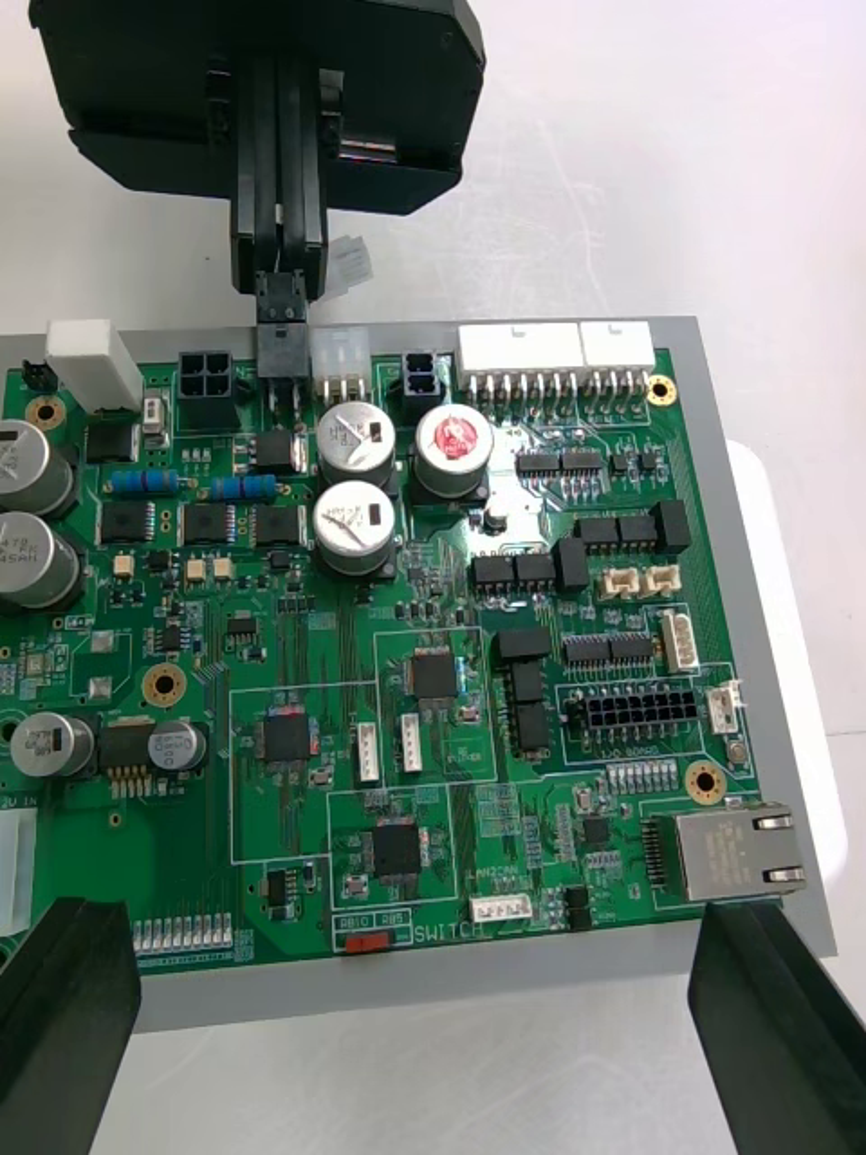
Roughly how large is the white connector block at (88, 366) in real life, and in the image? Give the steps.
Real size ~ 1.8 cm
Endpoints: (51, 368), (134, 364)
Apparent size = sqrt((134 - 51)**2 + (368 - 364)**2) = 83 px
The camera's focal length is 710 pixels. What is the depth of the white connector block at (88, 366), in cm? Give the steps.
Depth = focal length * real size / apparent size = 710 * 1.8 / 83 = 15.4 cm
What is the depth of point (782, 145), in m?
0.429
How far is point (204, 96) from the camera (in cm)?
19.1
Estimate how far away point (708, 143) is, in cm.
42.4
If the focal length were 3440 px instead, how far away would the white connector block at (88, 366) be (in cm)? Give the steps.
Depth = focal length * real size / apparent size = 3440 * 1.8 / 83 = 74.6 cm
